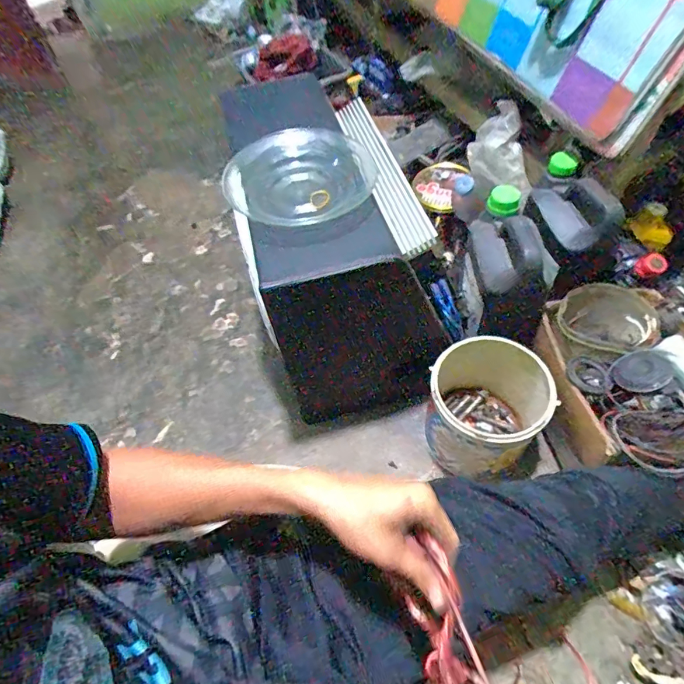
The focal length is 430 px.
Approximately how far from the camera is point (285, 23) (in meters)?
1.371

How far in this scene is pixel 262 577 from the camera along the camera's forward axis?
1.338 feet

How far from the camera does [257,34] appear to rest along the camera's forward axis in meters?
1.386

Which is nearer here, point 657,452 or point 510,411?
point 657,452

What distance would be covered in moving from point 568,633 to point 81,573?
2.124 feet

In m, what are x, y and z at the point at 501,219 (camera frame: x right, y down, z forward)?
(0.264, -0.202, 0.717)

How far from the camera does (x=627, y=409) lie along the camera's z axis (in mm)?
615

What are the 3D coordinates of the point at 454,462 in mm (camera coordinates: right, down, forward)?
(190, 204, 732)

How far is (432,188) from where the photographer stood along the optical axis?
0.969 metres

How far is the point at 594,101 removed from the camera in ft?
2.163

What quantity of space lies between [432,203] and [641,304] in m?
0.454

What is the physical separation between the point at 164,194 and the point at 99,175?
0.257 m

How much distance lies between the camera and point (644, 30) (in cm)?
58.2

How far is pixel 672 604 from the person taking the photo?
62.6 cm

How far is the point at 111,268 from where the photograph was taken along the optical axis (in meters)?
1.225

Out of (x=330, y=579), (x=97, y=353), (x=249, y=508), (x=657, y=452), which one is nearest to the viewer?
(x=249, y=508)

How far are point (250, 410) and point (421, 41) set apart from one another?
3.115 feet

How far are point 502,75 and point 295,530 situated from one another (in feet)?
2.777

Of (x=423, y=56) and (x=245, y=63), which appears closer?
(x=423, y=56)

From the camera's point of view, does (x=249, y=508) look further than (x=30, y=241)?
No

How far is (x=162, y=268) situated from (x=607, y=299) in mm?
1035

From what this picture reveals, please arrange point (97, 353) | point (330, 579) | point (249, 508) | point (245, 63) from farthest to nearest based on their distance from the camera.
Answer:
point (245, 63) → point (97, 353) → point (330, 579) → point (249, 508)

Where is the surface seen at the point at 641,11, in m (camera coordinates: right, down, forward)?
(0.401, -0.442, 0.580)
